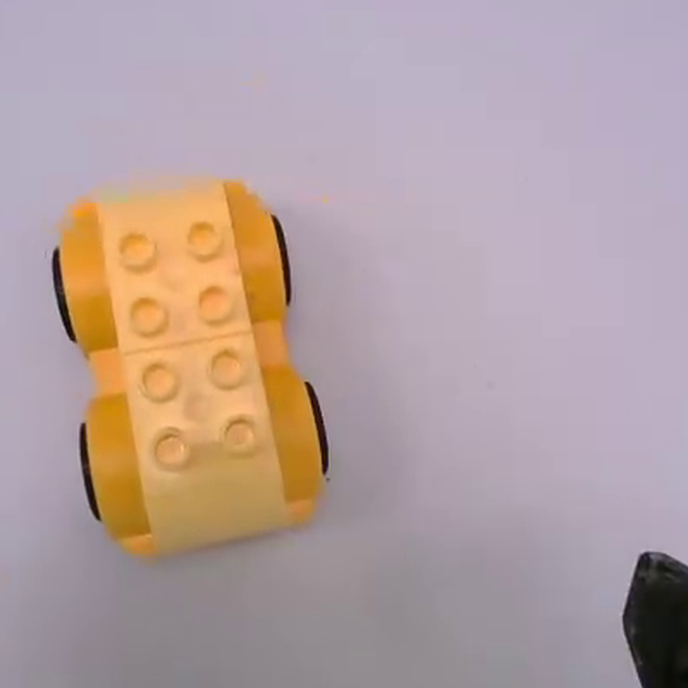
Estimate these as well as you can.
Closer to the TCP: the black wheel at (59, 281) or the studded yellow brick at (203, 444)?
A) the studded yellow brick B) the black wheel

A) the studded yellow brick

